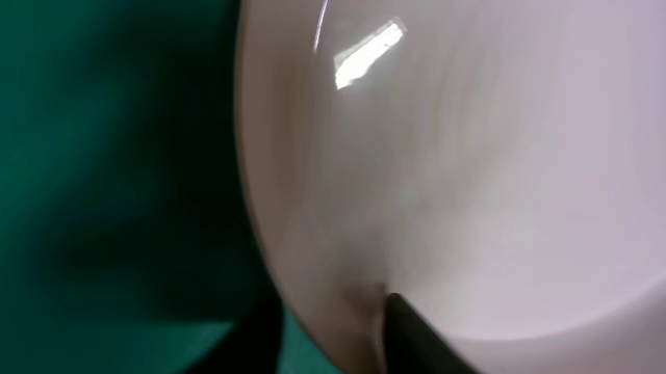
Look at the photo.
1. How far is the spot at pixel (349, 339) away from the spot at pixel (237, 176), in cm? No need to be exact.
5 cm
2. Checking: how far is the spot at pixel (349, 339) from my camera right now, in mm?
94 mm
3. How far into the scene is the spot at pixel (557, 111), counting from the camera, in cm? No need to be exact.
10 cm
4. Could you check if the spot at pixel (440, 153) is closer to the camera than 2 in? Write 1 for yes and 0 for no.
0
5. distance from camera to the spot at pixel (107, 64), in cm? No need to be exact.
7 cm
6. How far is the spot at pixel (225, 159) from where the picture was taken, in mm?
84 mm
